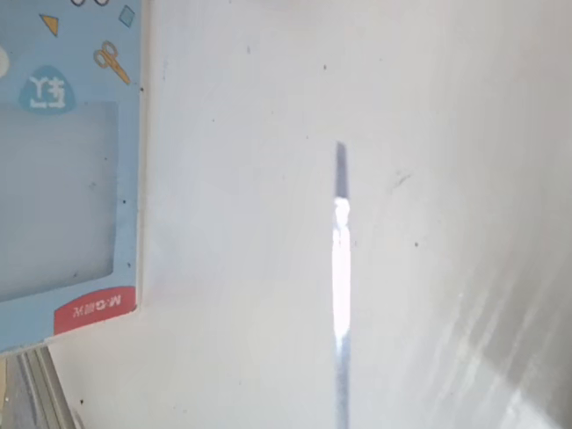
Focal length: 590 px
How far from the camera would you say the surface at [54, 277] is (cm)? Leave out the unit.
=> 24.8
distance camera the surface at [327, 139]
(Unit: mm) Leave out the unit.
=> 142
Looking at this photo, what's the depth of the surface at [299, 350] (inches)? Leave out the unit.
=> 6.4
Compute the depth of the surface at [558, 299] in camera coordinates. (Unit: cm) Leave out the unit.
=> 9.6
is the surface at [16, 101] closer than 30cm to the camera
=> Yes
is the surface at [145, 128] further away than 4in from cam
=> Yes
